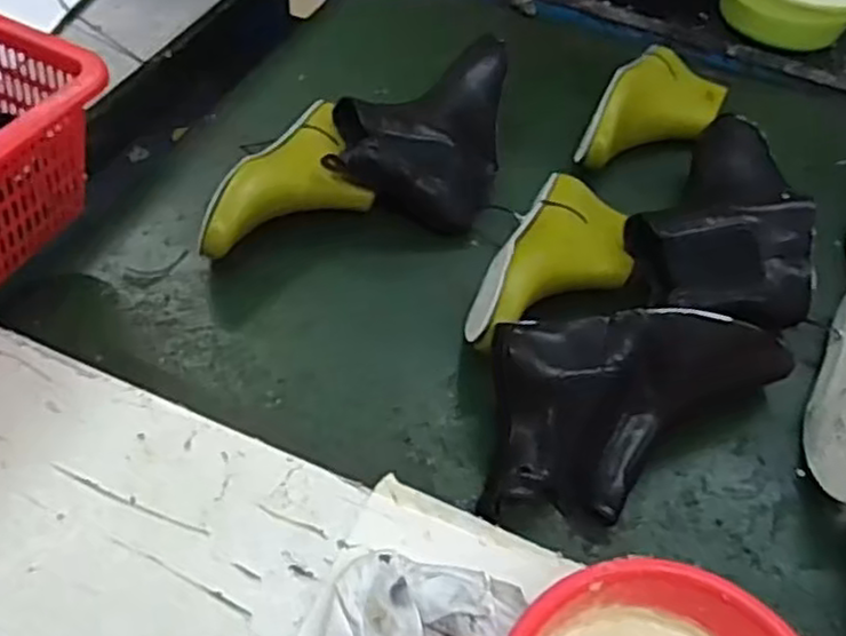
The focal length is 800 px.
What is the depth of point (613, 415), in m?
0.554
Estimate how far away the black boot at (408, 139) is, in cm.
83.2
